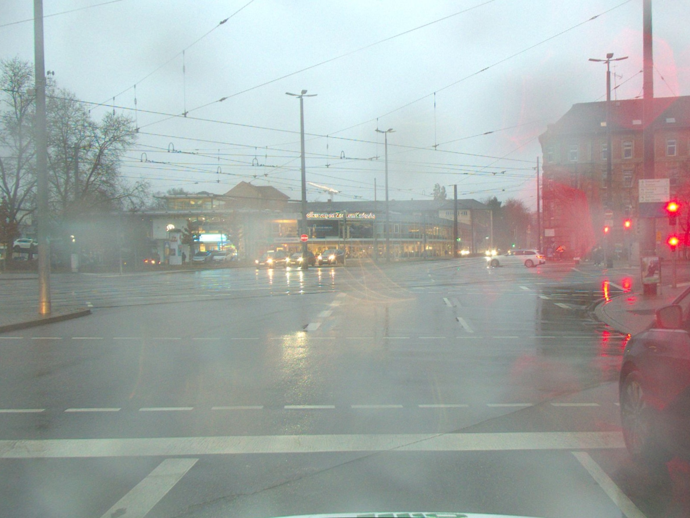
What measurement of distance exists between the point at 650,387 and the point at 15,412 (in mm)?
5643

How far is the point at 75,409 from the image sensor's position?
7.00 metres

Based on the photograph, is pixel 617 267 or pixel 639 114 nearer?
pixel 639 114

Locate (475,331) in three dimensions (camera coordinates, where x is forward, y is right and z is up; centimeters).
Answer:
(1382, 260, -137)

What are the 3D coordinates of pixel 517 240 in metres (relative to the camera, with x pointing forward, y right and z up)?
(63.13, 15.77, 1.63)

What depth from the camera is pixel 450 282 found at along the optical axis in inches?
1169

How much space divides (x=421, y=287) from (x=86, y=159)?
54.2 m

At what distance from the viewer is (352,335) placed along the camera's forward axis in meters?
12.9

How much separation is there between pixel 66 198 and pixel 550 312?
2231 inches

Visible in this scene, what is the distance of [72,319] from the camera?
15.9 metres

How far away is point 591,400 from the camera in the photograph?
24.2ft

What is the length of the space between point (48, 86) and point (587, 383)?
13626mm

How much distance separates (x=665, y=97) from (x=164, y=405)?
7976 mm

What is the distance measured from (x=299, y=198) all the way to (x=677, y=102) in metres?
48.0

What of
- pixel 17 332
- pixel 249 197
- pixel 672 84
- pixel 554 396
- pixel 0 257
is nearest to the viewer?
pixel 554 396

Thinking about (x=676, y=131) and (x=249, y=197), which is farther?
(x=249, y=197)

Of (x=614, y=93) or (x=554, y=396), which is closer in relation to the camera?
(x=554, y=396)

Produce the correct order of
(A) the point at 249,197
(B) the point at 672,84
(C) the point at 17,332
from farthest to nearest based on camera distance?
(A) the point at 249,197, (C) the point at 17,332, (B) the point at 672,84

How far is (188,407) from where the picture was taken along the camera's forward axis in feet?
22.8

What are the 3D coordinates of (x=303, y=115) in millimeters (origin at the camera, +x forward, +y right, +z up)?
(57340, -3406, 11197)

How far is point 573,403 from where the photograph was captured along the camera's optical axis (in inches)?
280

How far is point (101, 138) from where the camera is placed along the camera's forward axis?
261 ft

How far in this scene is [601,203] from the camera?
4823 cm
